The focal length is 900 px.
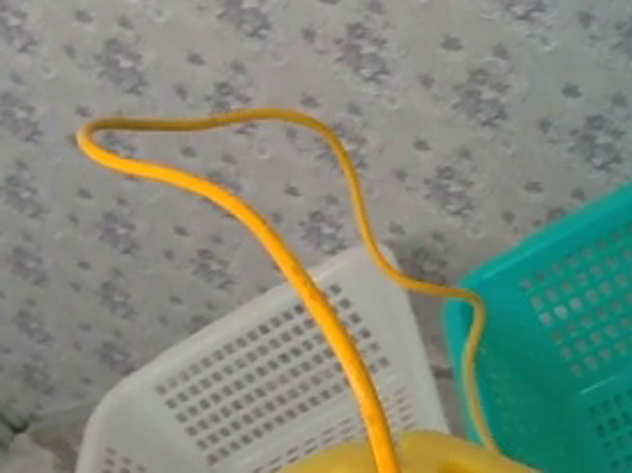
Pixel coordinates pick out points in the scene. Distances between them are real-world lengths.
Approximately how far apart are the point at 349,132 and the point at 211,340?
0.616 feet

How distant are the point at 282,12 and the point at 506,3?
150 mm

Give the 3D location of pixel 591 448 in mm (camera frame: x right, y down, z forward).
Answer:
(167, 127, 548)

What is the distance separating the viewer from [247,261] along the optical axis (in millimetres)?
769

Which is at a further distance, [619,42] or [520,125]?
[520,125]

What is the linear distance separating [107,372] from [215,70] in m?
0.40

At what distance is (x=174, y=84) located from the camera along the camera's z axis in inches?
26.13

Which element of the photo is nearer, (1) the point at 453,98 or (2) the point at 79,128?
(1) the point at 453,98

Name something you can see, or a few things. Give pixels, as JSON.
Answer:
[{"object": "yellow cable", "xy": [335, 340]}]

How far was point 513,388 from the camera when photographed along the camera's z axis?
1.746 feet

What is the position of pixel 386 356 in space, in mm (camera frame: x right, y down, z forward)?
(54, 89, 690)

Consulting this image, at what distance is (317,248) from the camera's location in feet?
2.42

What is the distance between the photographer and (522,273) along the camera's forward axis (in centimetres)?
55.7

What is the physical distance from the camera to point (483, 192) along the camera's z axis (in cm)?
65.8

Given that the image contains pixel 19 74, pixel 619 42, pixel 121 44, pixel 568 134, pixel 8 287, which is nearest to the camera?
pixel 619 42

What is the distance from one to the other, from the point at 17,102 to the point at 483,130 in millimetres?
364

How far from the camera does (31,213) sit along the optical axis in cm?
79.7

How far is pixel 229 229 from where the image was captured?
74.9 cm
